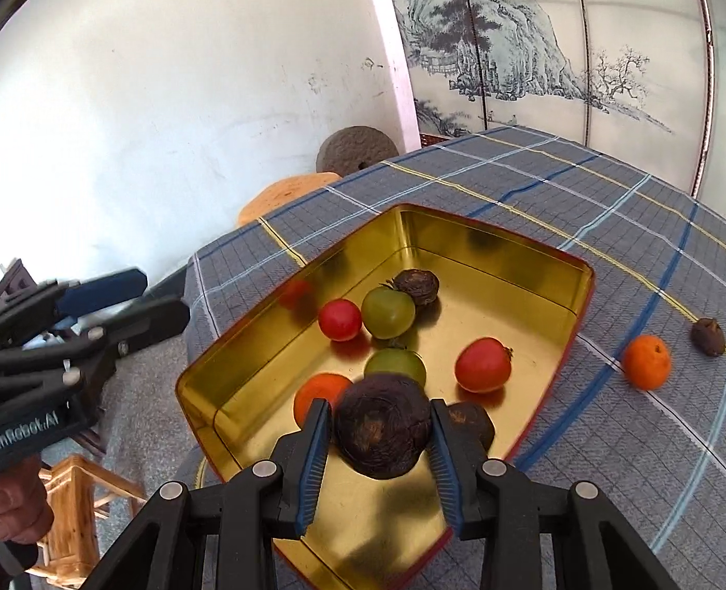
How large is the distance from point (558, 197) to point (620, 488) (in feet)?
1.094

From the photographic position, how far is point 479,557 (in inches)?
4.31

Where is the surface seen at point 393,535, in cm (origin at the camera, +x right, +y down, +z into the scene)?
(1.5, 12.2, 12.9)

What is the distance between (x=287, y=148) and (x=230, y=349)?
1.506 m

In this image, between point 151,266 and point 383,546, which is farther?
point 151,266

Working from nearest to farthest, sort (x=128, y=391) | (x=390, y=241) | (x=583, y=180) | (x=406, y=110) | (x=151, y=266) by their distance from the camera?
(x=390, y=241), (x=583, y=180), (x=128, y=391), (x=151, y=266), (x=406, y=110)

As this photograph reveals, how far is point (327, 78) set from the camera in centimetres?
133.9

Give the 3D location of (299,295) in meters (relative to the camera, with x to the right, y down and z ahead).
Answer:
(-0.047, 0.000, 0.234)

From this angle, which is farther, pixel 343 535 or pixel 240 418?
pixel 240 418

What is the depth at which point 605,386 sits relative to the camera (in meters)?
0.156

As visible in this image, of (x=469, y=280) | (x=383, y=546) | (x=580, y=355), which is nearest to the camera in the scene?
(x=383, y=546)

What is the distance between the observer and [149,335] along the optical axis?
110 mm

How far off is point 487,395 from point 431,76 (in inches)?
63.81

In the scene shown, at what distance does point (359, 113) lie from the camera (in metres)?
1.521

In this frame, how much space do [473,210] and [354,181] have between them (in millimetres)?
199

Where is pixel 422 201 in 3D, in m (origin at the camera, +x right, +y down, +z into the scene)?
(0.070, -0.113, 0.368)

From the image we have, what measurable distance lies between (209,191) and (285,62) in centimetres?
73.2

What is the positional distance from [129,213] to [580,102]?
1927 mm

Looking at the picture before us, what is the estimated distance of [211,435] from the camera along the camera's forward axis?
0.561 ft

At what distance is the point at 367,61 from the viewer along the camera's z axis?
53.82 inches

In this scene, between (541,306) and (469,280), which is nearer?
(541,306)

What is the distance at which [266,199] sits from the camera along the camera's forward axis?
929 millimetres

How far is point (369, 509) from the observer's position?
0.142m
